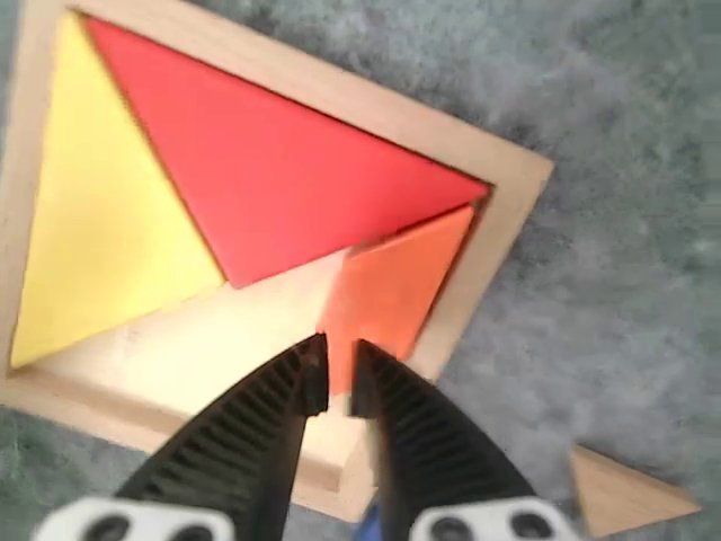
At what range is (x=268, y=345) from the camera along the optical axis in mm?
146

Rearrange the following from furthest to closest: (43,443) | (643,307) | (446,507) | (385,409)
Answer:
(43,443) > (643,307) > (385,409) > (446,507)

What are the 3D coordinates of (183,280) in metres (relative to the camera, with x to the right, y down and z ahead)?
(-0.044, 0.004, 0.132)

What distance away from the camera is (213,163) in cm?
12.1

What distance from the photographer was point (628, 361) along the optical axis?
0.474 ft

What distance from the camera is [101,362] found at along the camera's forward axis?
15.1 centimetres

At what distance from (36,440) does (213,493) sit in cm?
11.7

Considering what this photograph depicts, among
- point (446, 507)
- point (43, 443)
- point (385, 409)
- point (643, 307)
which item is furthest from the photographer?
point (43, 443)

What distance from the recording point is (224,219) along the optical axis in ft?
0.413

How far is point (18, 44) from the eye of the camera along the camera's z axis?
122 mm

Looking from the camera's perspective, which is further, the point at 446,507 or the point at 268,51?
the point at 268,51

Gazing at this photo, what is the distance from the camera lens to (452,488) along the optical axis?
0.082 m

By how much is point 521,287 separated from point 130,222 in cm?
10.3

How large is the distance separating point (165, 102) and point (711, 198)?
13.3cm

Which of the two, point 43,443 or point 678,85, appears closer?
point 678,85

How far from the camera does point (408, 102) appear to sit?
114mm

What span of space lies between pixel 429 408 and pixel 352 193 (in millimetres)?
52

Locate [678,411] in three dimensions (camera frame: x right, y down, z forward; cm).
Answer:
(9.5, 4.3, 15.0)

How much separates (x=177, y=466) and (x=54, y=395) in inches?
3.36

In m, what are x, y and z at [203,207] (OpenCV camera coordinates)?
(-0.037, -0.014, 0.125)

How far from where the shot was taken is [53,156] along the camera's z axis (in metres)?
0.123

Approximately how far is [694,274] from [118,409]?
0.535 ft

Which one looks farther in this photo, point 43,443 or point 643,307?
point 43,443
